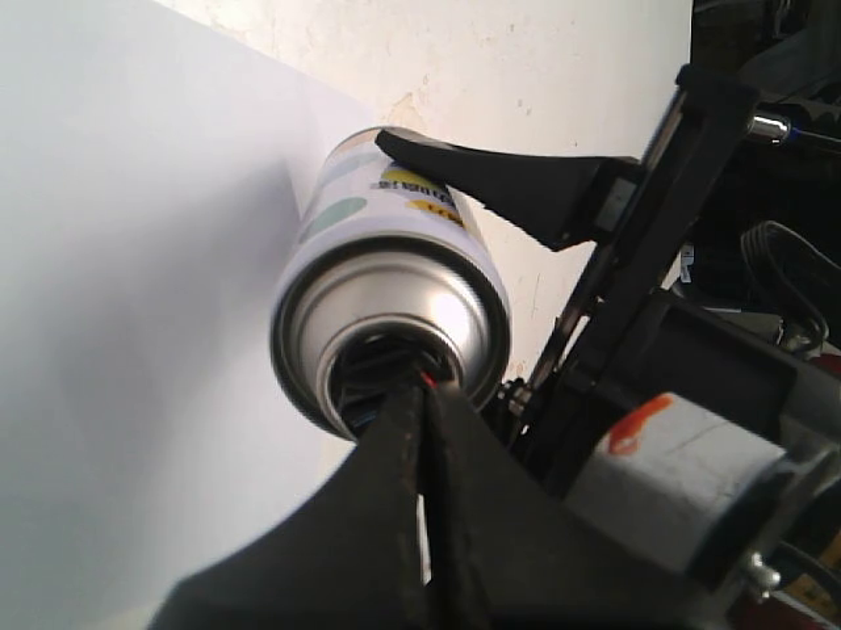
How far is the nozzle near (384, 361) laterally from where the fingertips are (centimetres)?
Left by 0.9 cm
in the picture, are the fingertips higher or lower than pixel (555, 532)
Higher
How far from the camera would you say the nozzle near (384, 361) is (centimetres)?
Roughly 13.6 cm
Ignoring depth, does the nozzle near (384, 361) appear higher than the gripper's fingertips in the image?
Yes
